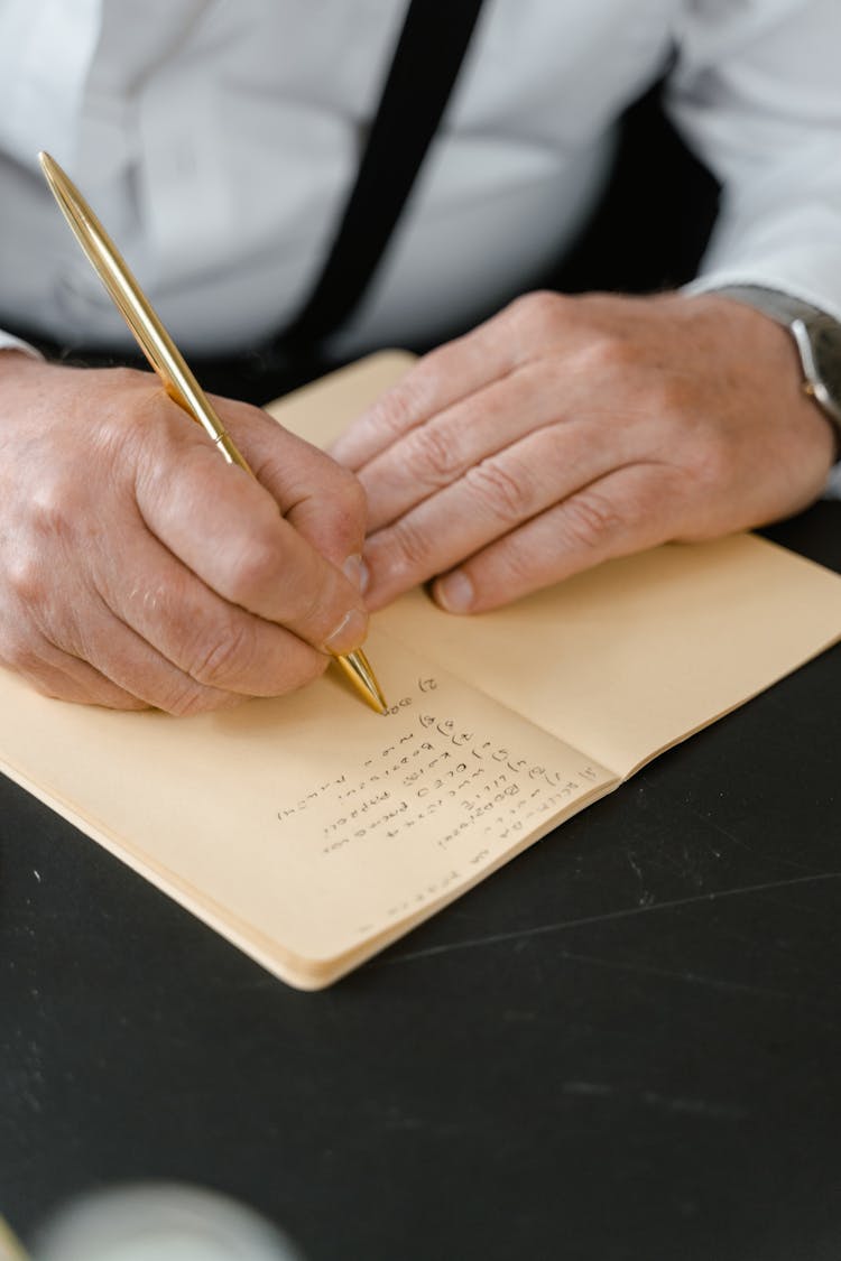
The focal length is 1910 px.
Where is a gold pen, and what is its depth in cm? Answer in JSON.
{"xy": [166, 361], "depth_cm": 37.4}
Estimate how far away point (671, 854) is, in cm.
36.1
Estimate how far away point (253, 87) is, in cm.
49.3
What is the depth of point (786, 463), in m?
0.44
